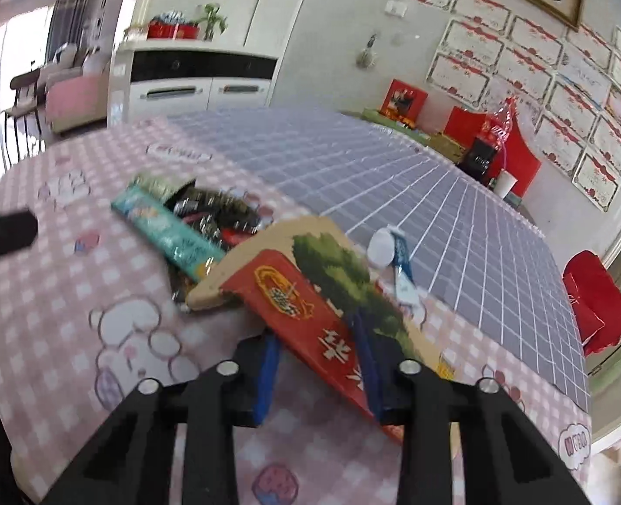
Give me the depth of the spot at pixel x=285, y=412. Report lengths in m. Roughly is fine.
~0.13 metres.

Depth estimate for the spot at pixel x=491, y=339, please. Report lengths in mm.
~210 millimetres.

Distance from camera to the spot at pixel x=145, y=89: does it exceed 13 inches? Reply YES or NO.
YES.

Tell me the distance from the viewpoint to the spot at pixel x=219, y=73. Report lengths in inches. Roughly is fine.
~42 inches.

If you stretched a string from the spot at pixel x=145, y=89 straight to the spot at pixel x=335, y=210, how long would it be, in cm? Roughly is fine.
~109 centimetres.

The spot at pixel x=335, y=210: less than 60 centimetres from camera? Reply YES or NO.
YES.

